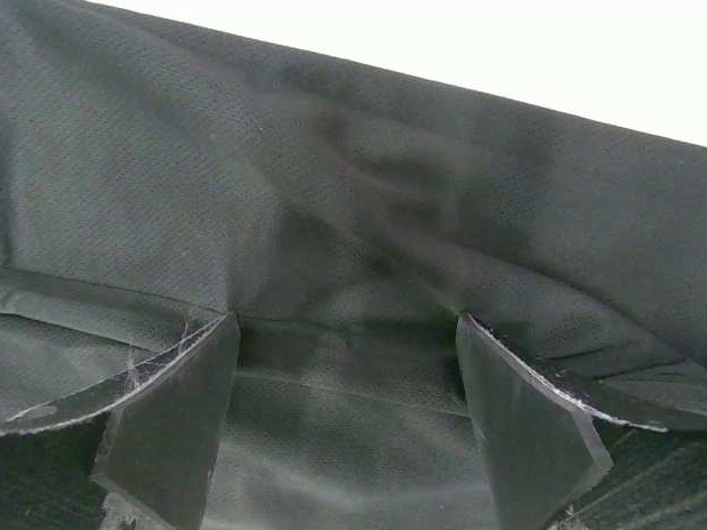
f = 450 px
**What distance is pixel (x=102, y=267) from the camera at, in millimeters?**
Looks like 150 millimeters.

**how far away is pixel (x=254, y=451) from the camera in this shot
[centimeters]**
Pixel (x=254, y=451) sits about 16.0 centimeters away.

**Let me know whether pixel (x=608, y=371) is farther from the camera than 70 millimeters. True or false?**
true

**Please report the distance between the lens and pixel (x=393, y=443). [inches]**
About 6.2 inches from the camera.

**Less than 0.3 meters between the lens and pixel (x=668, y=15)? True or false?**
true

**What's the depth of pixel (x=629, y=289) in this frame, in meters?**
0.145 meters.

